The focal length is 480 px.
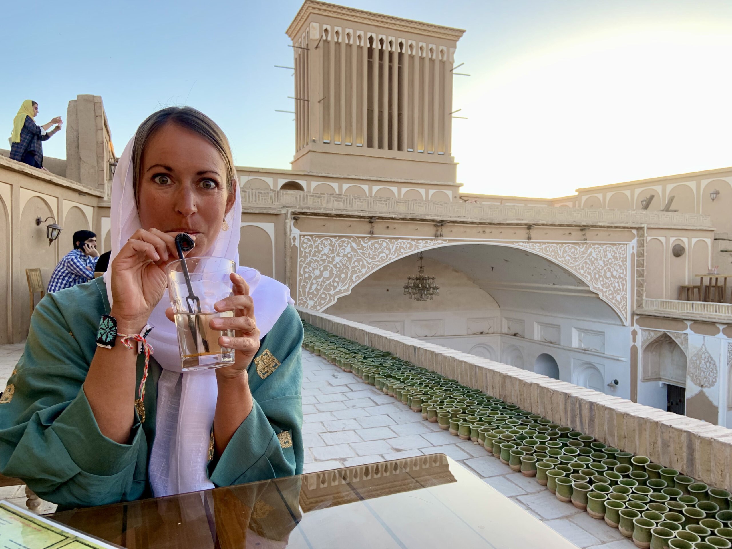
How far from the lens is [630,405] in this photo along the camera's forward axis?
9.07 ft

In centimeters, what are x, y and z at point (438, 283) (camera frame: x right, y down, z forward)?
(231, 28, 1533)

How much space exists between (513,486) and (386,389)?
1864 millimetres

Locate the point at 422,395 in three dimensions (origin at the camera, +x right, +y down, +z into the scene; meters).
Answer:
(0.45, 0.97, 3.84)

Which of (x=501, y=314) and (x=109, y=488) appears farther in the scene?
(x=501, y=314)

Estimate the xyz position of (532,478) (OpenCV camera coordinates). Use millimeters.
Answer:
(900, 1105, 2594)

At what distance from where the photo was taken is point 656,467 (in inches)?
94.1

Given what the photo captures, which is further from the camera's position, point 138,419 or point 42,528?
point 138,419

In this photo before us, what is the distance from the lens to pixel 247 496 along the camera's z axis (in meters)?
0.85

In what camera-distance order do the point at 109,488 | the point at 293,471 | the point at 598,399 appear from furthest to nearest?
the point at 598,399 > the point at 293,471 > the point at 109,488

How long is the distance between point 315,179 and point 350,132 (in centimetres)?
188

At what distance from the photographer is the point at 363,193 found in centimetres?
1491

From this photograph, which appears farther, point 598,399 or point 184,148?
point 598,399

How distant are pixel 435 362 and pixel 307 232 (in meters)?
5.49

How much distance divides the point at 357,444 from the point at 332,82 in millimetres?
13102

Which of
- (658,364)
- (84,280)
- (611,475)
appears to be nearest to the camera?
(611,475)

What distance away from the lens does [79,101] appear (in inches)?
310

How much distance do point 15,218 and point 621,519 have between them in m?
7.13

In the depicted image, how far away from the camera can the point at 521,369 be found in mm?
3803

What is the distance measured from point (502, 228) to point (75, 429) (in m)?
11.4

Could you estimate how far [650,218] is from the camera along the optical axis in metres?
12.9

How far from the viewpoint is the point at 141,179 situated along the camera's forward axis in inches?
34.8

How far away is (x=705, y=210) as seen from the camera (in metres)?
16.5
